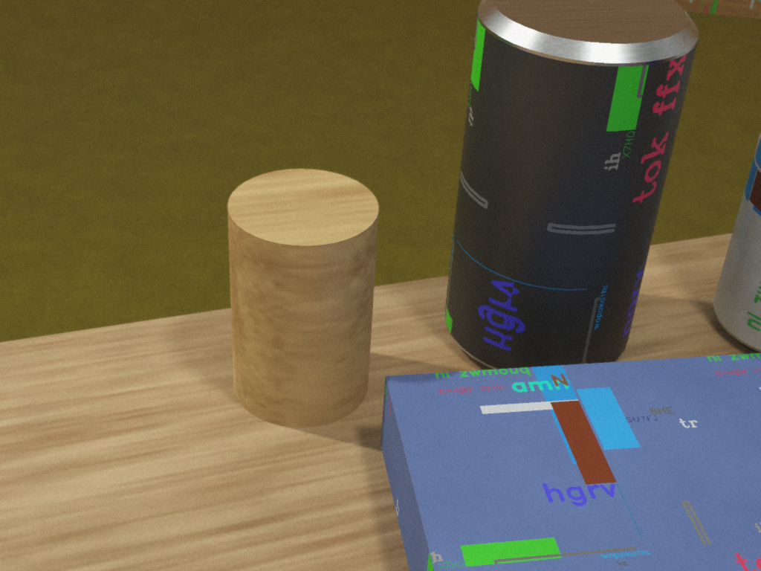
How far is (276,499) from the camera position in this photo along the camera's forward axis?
31.3 centimetres

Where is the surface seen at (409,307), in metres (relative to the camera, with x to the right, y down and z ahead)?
(0.011, 0.008, 0.396)

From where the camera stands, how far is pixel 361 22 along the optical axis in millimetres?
2729

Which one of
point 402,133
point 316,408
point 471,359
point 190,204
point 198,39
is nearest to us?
point 316,408

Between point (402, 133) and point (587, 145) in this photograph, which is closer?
point (587, 145)

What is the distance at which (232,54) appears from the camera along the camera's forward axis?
251.6 centimetres

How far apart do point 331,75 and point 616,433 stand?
7.272ft

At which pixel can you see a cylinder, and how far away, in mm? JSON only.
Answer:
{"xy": [302, 294], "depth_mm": 309}

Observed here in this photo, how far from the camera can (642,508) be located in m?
0.28

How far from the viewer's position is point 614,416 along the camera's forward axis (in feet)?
1.01

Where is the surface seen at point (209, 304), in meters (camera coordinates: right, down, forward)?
(-0.271, 0.030, 1.692)

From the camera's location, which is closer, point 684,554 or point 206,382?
point 684,554

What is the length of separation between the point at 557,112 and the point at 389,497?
0.403 ft

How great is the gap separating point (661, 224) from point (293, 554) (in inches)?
69.72

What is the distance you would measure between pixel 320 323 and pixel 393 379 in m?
0.03

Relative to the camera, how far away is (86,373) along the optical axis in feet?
1.17

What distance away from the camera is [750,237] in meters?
0.37

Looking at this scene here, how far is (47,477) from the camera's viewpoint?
31.5 cm
